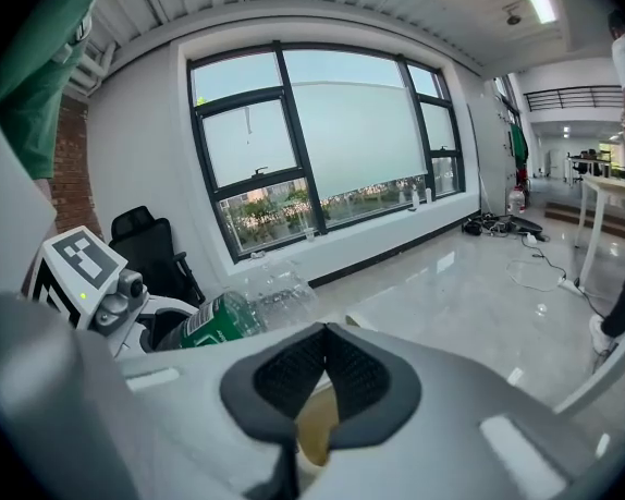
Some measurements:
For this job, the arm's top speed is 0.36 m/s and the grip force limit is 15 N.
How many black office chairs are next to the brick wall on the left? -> There is one black office chair by the brick wall.
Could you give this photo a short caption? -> Gripper view of a bright, white-walled workspace
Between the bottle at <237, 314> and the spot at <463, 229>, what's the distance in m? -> My estimate is 2.45 m.
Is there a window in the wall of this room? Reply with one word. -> Yes
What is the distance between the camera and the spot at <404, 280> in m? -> Looks like 1.22 m.
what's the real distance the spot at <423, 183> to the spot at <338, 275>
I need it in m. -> Estimated: 1.72 m.
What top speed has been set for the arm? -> 0.36 m/s
